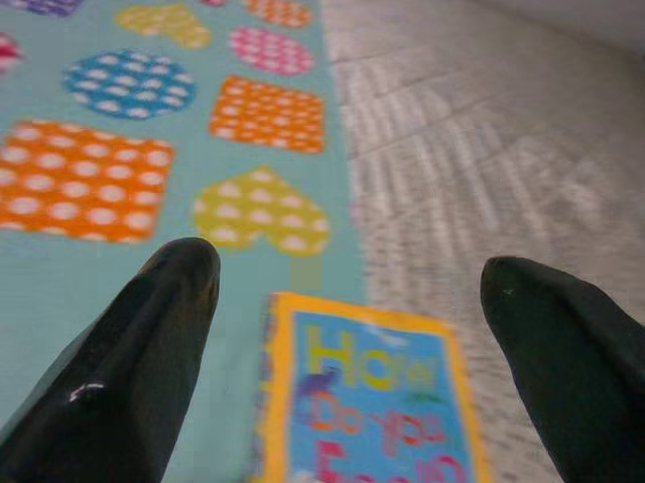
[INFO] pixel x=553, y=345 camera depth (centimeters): 7
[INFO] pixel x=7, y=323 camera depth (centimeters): 27
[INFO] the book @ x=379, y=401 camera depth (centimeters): 30
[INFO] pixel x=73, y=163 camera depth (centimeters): 37
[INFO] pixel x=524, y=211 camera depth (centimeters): 55
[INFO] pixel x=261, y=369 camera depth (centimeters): 29
